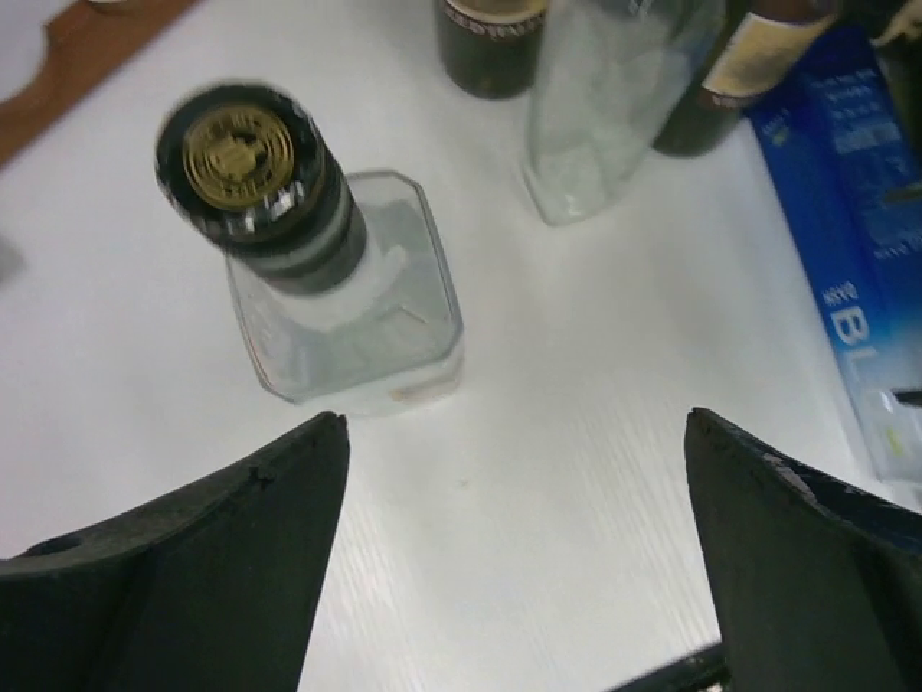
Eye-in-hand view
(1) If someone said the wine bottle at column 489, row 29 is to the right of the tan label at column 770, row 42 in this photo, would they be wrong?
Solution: yes
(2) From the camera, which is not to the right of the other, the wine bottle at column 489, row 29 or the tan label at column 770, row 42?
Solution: the wine bottle
